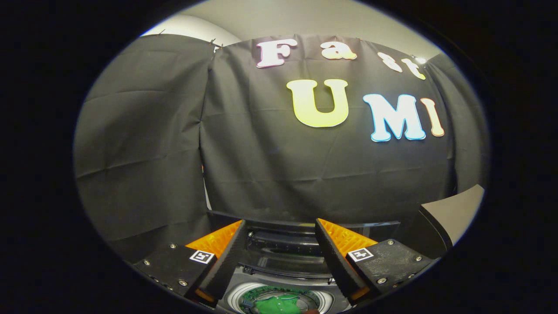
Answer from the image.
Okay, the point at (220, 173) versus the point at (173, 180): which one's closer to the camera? It looks like the point at (173, 180) is nearer.
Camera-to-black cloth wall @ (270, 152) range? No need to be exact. Its depth is about 27 inches.
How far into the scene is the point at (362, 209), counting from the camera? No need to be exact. 25 inches, roughly.
